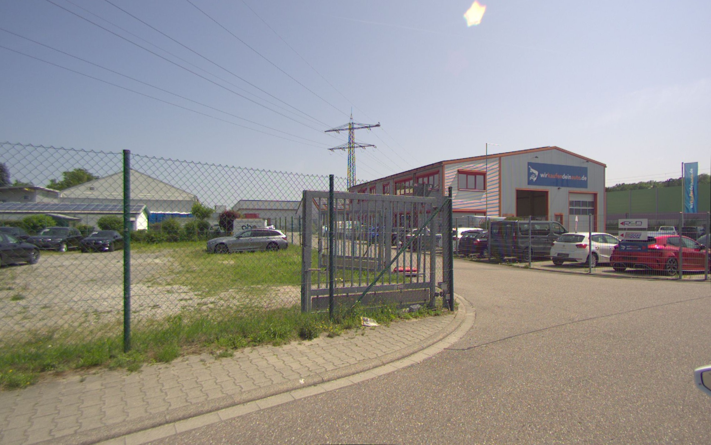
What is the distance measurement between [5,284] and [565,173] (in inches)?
1592

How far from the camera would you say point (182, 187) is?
65571 millimetres

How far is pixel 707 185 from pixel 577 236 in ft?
173

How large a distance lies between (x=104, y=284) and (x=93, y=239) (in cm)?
1650

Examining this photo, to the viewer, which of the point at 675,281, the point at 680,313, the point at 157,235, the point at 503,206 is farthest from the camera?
the point at 503,206

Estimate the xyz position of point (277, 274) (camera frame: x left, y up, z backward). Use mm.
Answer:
(2606, -1533, -11760)

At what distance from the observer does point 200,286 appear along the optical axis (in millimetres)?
10153

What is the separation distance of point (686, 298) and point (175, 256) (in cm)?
1878

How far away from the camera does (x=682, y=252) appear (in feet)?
42.8

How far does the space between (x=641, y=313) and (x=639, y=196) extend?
211ft

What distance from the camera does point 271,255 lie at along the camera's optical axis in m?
17.9

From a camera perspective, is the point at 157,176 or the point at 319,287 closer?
the point at 319,287

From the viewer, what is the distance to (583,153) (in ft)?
122

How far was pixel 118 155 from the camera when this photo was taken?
3756mm

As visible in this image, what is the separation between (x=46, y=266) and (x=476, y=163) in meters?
29.5

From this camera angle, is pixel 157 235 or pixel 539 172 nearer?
pixel 157 235

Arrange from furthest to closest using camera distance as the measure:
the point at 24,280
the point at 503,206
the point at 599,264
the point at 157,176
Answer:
the point at 157,176, the point at 503,206, the point at 599,264, the point at 24,280

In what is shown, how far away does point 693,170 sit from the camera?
1473 inches

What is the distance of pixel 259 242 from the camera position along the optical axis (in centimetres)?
2139

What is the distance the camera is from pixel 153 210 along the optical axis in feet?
202

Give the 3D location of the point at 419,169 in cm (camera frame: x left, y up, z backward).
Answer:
(-562, 492, -3371)

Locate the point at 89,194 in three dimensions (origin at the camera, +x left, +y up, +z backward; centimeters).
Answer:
(4444, 490, -6032)
